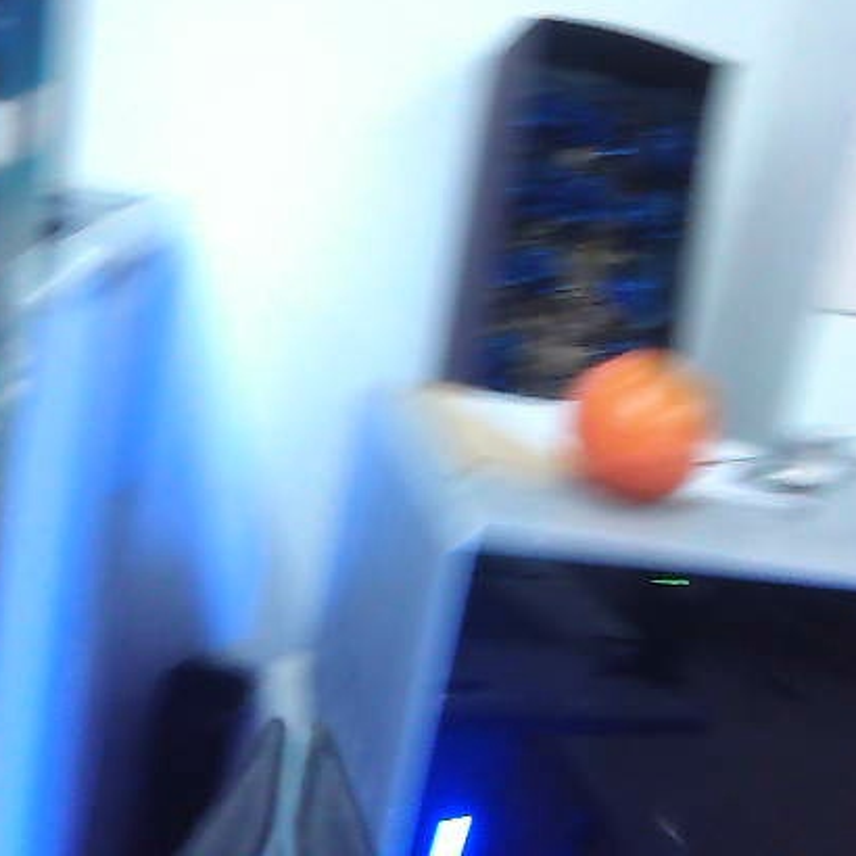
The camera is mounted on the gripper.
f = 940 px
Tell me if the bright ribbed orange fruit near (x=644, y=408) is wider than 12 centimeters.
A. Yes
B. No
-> B
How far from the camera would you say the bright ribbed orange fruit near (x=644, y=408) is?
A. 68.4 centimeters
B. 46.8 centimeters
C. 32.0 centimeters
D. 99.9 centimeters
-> B
